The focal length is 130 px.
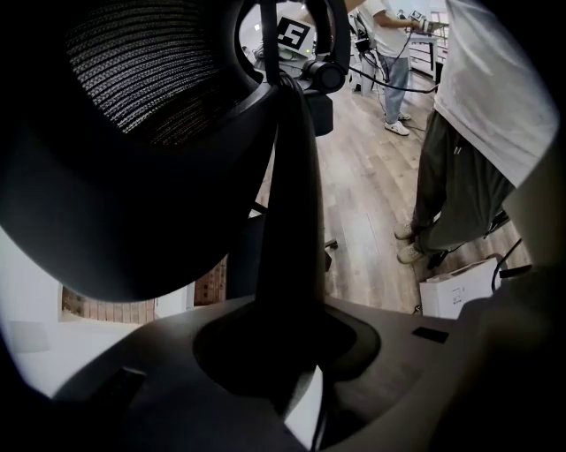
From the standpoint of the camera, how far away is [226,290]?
4.595 feet

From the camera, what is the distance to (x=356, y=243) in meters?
0.925

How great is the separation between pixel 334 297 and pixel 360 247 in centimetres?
41.2

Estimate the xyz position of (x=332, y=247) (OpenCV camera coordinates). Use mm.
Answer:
(380, 166, 1009)

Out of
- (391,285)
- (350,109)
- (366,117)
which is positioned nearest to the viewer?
(391,285)

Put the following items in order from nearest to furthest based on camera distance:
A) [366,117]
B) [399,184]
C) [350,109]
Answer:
[399,184] < [366,117] < [350,109]

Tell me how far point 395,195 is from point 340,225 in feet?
1.712

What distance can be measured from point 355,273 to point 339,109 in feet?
7.133

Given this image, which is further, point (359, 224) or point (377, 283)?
point (359, 224)

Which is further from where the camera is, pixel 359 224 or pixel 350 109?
pixel 350 109

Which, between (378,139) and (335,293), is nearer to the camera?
(335,293)

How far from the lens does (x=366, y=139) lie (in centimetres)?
114.0

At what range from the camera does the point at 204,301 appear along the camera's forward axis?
45.47 inches

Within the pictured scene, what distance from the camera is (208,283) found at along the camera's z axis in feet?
4.088

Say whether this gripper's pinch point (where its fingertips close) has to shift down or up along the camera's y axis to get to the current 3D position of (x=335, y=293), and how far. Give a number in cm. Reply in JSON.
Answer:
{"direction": "down", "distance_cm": 44.0}

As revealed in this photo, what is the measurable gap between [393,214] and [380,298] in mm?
614

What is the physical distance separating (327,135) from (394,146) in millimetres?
804

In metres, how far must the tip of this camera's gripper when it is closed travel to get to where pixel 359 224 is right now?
1.024

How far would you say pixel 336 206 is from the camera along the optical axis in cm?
110.4

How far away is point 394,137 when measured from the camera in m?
0.977

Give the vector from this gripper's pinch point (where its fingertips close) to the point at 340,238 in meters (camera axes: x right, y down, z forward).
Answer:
(0.434, 0.042, 0.889)

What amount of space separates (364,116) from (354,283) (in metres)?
1.905

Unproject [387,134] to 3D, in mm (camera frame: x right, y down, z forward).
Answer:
(1085, -974, 1026)

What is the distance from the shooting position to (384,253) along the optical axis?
0.801m

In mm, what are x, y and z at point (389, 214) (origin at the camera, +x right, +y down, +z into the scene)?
(795, -96, 857)

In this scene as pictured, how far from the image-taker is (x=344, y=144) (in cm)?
126.4
